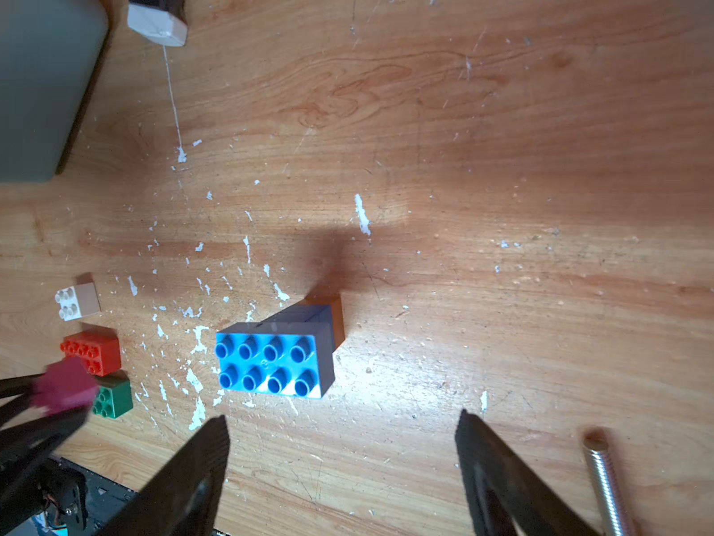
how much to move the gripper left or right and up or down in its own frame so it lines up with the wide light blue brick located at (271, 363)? To line the gripper up with the wide light blue brick located at (271, 363) in its own frame, it should move 3.9 cm to the left and 2.9 cm down.
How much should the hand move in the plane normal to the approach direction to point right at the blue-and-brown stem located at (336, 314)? To center the blue-and-brown stem located at (336, 314) on the tool axis, the gripper moves 0.6 cm to the left and 4.1 cm down.
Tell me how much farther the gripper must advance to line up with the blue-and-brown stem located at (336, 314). 11.6 cm.
